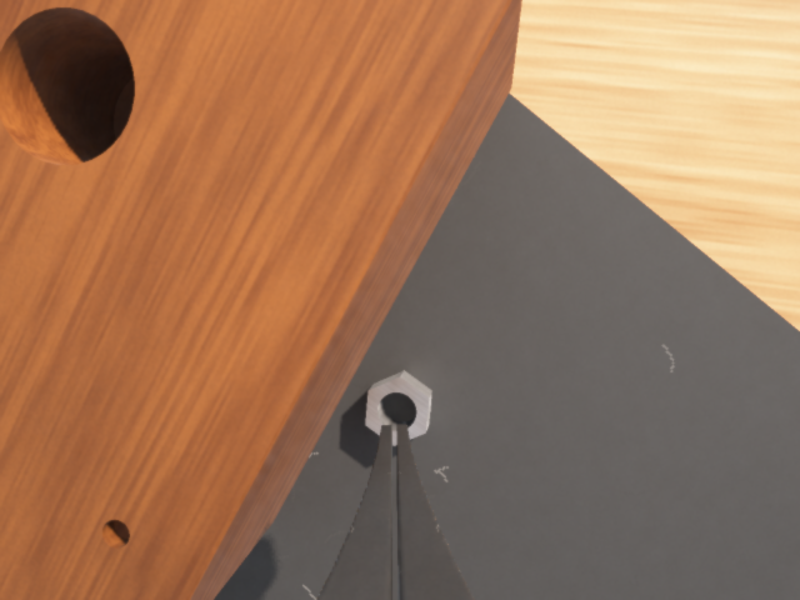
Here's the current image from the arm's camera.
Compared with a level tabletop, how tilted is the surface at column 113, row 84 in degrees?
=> 90
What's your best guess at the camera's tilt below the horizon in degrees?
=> 80
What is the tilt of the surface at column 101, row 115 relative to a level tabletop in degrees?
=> 90
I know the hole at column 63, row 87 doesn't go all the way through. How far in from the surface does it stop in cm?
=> 3
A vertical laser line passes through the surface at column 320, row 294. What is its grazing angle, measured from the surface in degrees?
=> 90
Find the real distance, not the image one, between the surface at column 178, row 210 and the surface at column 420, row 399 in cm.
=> 8
